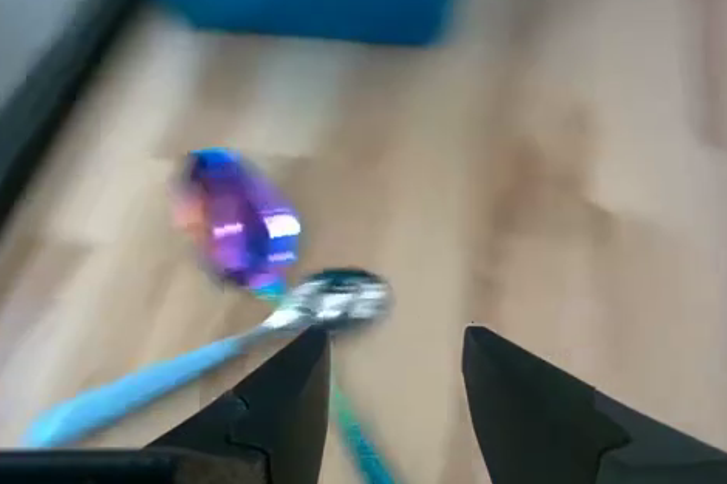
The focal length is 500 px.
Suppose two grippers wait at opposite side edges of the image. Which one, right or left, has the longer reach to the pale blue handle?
right
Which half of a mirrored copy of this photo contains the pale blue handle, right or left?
right
